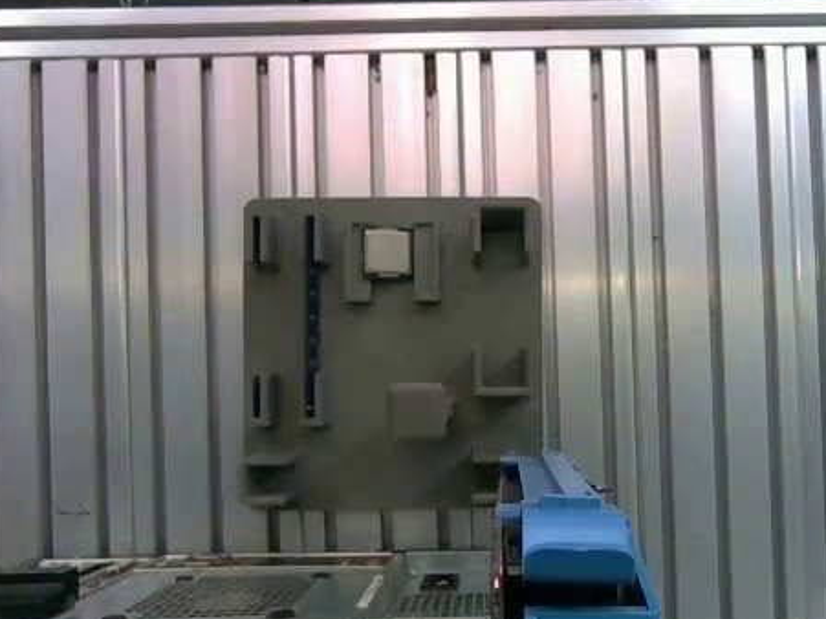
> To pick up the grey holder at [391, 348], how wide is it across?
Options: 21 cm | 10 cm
21 cm
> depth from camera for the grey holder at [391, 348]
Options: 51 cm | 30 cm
51 cm
